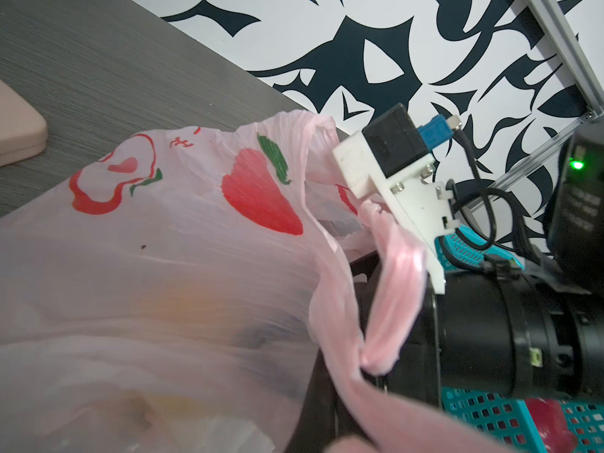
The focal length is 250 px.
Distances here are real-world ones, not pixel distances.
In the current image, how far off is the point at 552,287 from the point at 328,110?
57.2 cm

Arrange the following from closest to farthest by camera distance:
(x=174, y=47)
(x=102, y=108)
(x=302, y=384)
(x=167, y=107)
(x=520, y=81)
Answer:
(x=302, y=384) < (x=102, y=108) < (x=167, y=107) < (x=174, y=47) < (x=520, y=81)

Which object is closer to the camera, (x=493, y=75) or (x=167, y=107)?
(x=167, y=107)

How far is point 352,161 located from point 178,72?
377 millimetres

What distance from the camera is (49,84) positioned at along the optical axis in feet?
0.899

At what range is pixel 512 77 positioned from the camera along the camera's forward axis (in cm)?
54.9

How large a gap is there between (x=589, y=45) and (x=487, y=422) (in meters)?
0.786

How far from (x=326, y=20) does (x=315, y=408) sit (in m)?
0.583

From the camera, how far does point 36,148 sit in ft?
0.739

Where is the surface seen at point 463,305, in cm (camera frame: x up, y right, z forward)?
(-3.5, 7.6, 11.2)

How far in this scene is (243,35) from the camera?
488 mm

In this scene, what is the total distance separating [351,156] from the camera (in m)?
0.130

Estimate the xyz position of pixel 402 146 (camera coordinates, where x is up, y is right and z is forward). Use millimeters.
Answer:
(38, 51, 120)

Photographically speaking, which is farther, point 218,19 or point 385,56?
point 385,56

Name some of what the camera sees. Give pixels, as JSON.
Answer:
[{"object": "pale-pink plastic bag", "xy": [118, 274]}, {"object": "twist", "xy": [367, 359]}, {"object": "bag handle", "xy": [393, 270]}]

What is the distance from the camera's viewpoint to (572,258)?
89 mm

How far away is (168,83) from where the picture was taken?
0.365 meters

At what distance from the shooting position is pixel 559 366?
0.308ft
